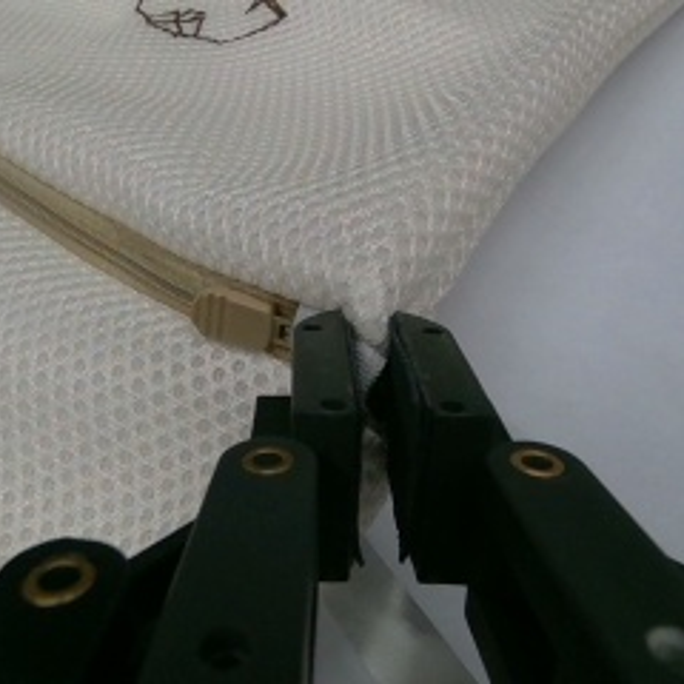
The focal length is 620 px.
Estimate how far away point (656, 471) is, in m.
0.152
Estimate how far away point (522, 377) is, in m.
0.167
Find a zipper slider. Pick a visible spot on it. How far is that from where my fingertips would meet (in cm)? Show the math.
Where the fingertips would meet: pixel (361, 389), depth ~ 11.2 cm
Zipper slider: pixel (240, 320), depth ~ 11.4 cm
Forward = object depth - fingertip depth = 11.4 - 11.2 = 0.2 cm
Right of the fingertips ~ -2.2 cm
Down from the fingertips ~ -1.2 cm
Straight-line distance = sqrt(forward**2 + right**2 + down**2) = sqrt(0.2**2 + (-2.2)**2 + (-1.2)**2) = 2.5 cm
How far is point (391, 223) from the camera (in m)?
0.115
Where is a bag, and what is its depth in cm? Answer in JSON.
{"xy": [269, 152], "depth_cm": 15.7}
